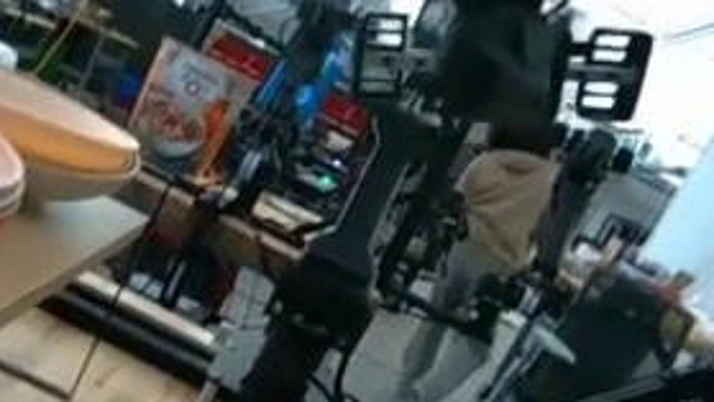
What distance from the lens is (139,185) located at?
1.82 metres

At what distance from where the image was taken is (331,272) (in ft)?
2.42

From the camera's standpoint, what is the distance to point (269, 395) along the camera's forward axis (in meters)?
0.74

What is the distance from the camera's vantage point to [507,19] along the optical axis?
546 millimetres

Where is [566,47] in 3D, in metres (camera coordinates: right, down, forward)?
(0.130, -0.094, 0.552)

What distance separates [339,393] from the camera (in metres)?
0.76

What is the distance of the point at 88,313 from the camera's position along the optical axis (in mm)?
752

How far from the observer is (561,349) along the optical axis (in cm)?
340.1

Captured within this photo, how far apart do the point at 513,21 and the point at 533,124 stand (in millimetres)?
69

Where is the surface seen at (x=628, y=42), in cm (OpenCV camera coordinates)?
(16.8, -9.7, 55.3)

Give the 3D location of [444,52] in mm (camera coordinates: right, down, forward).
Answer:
(51, -89, 530)

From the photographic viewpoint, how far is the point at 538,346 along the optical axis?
11.295 feet

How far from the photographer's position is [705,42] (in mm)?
5021
